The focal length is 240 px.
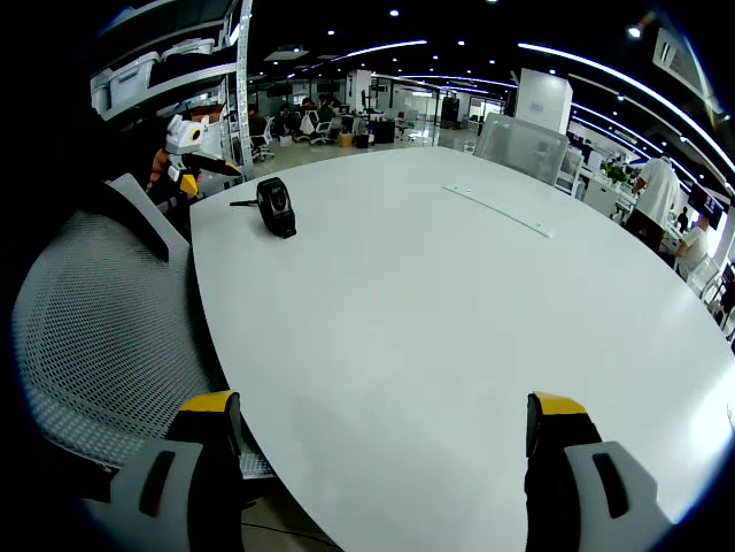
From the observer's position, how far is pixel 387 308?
0.890ft

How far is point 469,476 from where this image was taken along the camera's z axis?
0.449ft

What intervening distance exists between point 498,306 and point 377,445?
215 millimetres

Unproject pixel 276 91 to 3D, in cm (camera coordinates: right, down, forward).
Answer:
(-252.4, -479.2, 432.0)

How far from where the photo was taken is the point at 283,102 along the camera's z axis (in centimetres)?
458.8

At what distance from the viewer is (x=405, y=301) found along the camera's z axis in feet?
0.92

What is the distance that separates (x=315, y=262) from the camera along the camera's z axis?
33.0 centimetres

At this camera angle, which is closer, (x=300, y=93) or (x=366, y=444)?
(x=366, y=444)

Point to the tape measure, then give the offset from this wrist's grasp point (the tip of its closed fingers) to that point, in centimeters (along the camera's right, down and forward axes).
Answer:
[277,207], offset (-16.4, -18.3, 23.2)

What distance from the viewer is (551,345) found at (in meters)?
0.23

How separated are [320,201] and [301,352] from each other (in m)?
0.36

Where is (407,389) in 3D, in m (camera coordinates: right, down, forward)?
(0.027, 0.094, 0.200)

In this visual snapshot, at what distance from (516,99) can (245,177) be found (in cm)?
528.4

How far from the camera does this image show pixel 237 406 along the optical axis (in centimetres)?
8.9

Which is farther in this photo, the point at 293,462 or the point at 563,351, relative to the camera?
the point at 563,351

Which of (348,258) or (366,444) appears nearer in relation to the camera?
(366,444)

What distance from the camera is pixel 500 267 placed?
34.0 cm

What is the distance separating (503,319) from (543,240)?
0.927 ft
